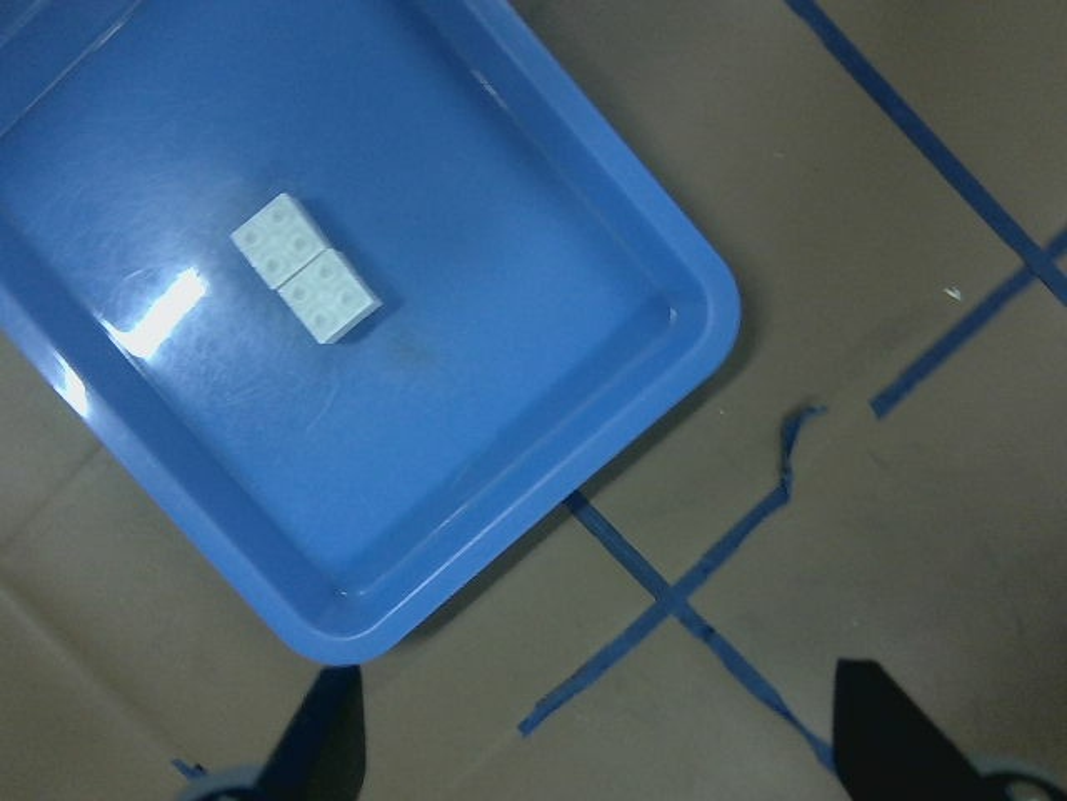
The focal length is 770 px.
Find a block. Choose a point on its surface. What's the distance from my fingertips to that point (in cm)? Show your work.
Where the fingertips would meet: at (595, 685), depth ≈ 16.0 cm
Block: at (327, 296), depth ≈ 35.6 cm
Ahead = object depth - fingertip depth = 35.6 - 16.0 = 19.6 cm
Right of the fingertips ≈ -11.0 cm
Down from the fingertips ≈ -10.6 cm
Straight-line distance = √(ahead² + right² + down²) = √(19.6² + (-11.0)² + (-10.6)²) = 24.8 cm
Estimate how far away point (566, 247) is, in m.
0.371
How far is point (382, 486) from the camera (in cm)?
38.2
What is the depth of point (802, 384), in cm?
37.4
